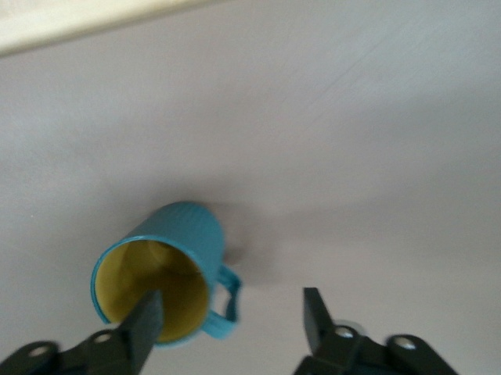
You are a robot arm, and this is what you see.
Measured only along the gripper's pointing direction, how far away from the fingertips is the cup?
~11.6 centimeters.

Would the gripper still be short of the handle after advancing 3 centimeters in the direction it points?
Yes.

Going by the picture from the wrist, should the gripper shift up or shift down to point at the handle?
Down.

Would the gripper have to move left or right to meet the cup?
Left.

Check whether the handle lies right of the TCP.
No.

